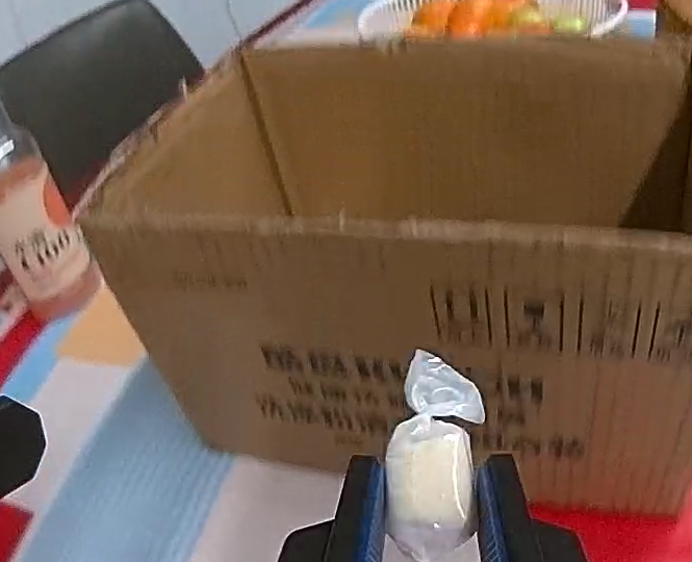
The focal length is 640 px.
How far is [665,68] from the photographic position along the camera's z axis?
24.5 centimetres

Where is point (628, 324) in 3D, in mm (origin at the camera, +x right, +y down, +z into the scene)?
(78, 12, 165)

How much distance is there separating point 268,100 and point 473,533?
27.5 centimetres

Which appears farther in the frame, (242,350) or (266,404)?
(266,404)

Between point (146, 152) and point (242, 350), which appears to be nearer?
point (242, 350)

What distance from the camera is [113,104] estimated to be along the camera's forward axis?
0.91 m

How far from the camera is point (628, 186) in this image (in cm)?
29.1

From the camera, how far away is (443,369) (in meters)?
0.13

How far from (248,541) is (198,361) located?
89mm

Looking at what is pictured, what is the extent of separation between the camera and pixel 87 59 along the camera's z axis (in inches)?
34.97

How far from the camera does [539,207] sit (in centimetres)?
31.9

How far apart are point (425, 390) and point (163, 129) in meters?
0.19

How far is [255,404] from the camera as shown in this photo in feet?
0.88

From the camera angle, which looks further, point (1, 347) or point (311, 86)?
point (1, 347)

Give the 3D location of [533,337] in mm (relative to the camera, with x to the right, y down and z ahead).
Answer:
(55, 17, 182)

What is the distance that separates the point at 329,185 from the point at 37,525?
0.25 m

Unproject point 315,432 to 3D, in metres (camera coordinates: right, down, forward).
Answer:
(-0.013, 0.064, 0.266)

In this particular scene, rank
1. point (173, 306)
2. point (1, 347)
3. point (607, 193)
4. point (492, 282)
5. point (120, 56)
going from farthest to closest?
point (120, 56), point (1, 347), point (607, 193), point (173, 306), point (492, 282)

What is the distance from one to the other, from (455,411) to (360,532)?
0.134 ft

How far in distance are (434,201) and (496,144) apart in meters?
0.05

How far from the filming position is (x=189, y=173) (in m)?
0.29

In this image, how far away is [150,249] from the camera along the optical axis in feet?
0.71

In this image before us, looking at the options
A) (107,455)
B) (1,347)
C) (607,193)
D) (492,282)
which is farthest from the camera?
(1,347)
